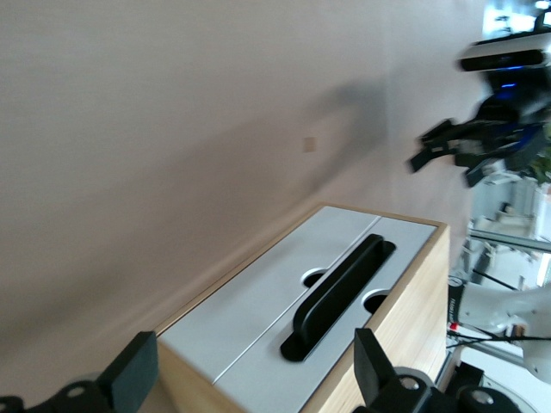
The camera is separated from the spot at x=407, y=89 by 0.767 metres.
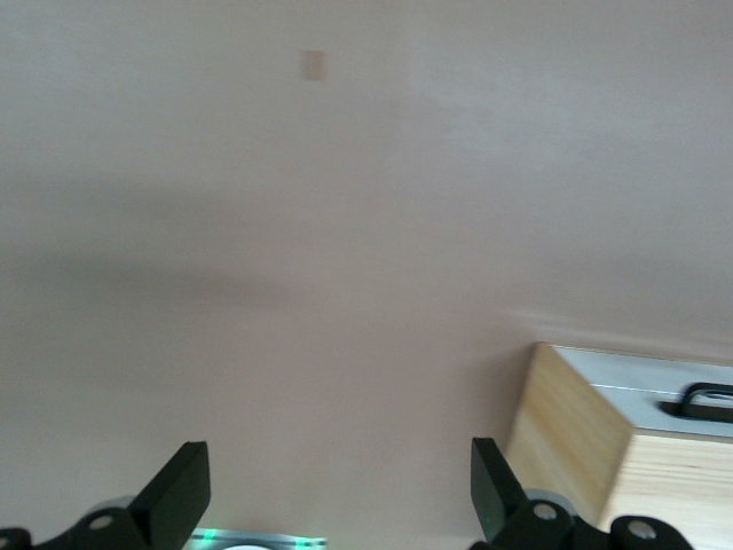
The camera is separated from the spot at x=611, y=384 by 0.493 metres.
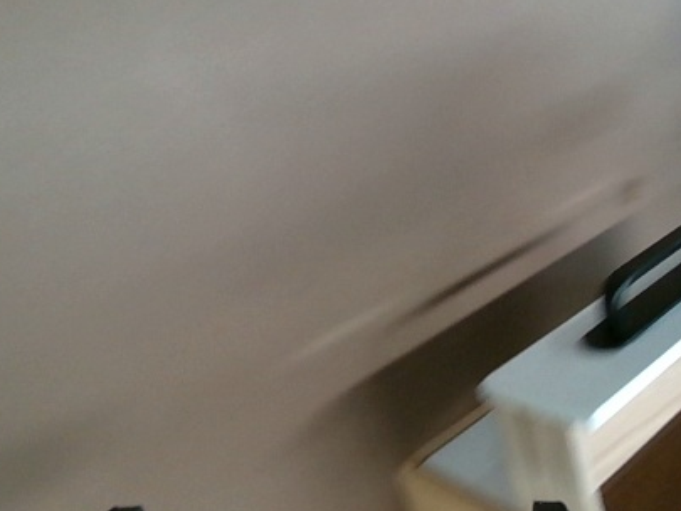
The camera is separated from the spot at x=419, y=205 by 0.481 metres.
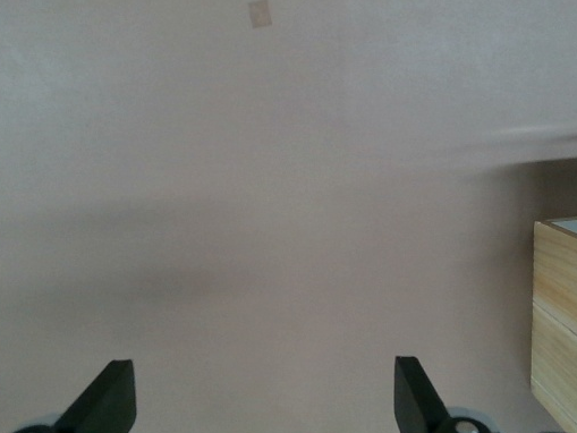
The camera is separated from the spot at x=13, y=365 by 0.623 metres.
